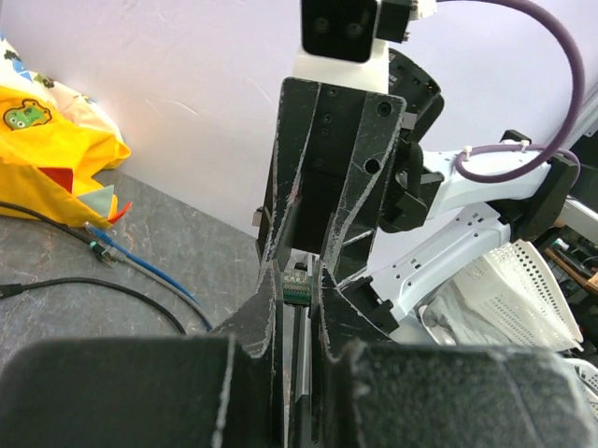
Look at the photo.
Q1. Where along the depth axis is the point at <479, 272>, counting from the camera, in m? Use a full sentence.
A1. Relative to the camera, the point at <479, 272> sits at a depth of 0.821 m.

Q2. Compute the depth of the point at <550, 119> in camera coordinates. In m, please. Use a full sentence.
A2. From the viewpoint of this photo, the point at <550, 119> is 0.689 m away.

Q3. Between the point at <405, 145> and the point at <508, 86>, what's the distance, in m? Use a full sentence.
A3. The straight-line distance between the point at <405, 145> and the point at <508, 86> is 0.504 m.

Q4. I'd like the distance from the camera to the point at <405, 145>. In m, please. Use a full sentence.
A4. The photo places the point at <405, 145> at a depth of 0.301 m.

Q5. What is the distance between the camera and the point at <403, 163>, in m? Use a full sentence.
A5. Seen from the camera, the point at <403, 163> lies at a depth of 0.312 m.

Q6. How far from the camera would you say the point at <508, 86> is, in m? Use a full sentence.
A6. From the lens, the point at <508, 86> is about 0.666 m away.

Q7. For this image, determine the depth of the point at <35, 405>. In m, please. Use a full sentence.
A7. By my estimate, the point at <35, 405> is 0.030 m from the camera.

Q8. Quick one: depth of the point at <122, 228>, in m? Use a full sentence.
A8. Looking through the camera, the point at <122, 228> is about 0.579 m away.

